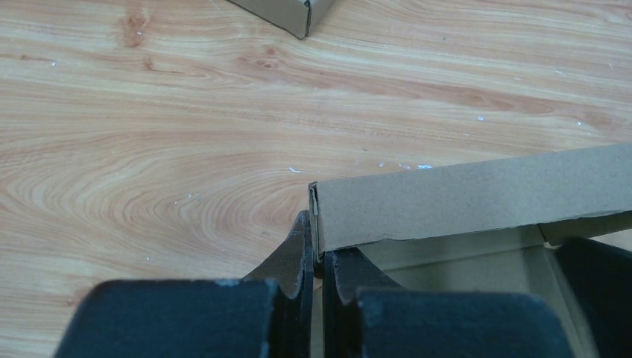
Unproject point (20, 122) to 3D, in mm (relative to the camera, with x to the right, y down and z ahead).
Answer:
(-178, -35, 188)

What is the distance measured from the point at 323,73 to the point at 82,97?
0.494 ft

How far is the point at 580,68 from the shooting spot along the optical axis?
0.749 ft

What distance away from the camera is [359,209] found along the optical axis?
102 millimetres

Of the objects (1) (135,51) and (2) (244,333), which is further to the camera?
(1) (135,51)

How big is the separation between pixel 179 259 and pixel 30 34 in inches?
7.06

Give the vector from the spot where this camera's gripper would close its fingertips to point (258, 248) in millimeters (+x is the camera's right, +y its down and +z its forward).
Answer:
(-33, 19, 27)

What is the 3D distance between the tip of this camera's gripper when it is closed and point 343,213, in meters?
0.050

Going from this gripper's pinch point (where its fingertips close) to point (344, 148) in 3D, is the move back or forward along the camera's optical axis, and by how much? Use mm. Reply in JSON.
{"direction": "forward", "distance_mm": 48}

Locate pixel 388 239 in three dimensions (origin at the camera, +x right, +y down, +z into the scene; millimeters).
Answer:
(20, 18, 99)

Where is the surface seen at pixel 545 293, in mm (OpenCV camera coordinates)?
(122, 61, 173)

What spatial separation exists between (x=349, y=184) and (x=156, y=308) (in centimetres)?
7.8

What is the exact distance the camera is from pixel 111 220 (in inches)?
6.90

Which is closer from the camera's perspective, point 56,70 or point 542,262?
point 542,262

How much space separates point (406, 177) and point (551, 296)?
0.437 feet

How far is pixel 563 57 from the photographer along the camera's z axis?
23.0cm

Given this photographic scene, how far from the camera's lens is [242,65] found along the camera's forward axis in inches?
8.26

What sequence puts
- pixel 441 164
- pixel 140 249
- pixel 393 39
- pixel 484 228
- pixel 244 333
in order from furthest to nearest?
pixel 393 39, pixel 441 164, pixel 140 249, pixel 484 228, pixel 244 333

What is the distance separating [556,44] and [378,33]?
0.434 ft

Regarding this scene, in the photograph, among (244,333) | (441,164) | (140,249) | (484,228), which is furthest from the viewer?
(441,164)

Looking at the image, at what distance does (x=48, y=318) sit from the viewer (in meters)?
0.159

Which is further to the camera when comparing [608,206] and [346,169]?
[346,169]

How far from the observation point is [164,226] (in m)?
0.176

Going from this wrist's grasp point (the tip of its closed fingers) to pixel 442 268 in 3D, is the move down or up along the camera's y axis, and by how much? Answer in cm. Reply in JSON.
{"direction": "down", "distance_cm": 2.9}

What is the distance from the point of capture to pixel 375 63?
21.7 centimetres

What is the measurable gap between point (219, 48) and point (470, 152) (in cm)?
17.6

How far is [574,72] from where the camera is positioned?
0.227 metres
